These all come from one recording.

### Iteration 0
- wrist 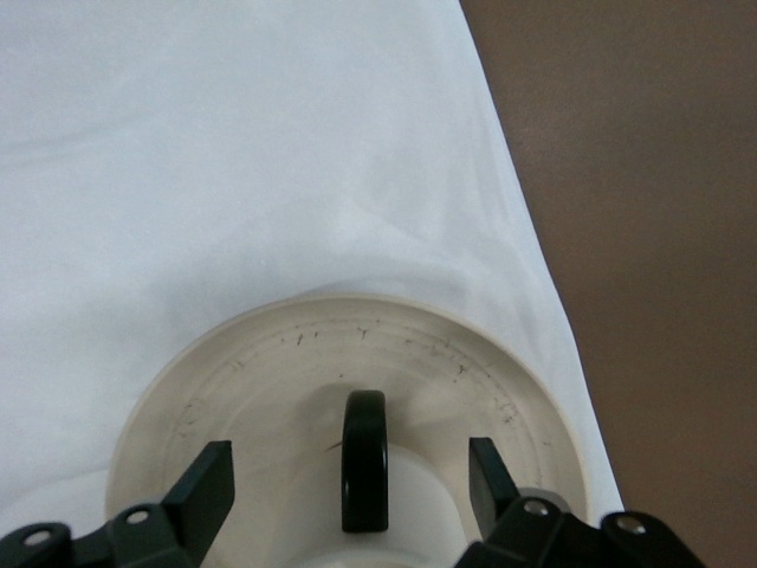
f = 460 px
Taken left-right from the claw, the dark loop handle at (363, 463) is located 0.004 m right.
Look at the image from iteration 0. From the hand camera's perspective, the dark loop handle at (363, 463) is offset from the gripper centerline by 0.004 m down.

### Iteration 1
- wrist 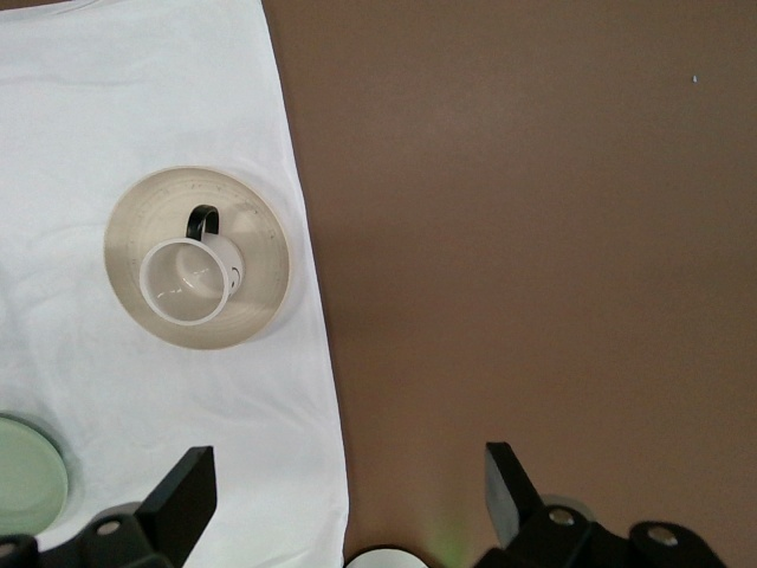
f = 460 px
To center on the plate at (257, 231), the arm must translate left.
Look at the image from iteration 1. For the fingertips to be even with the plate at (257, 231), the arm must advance 0.416 m.
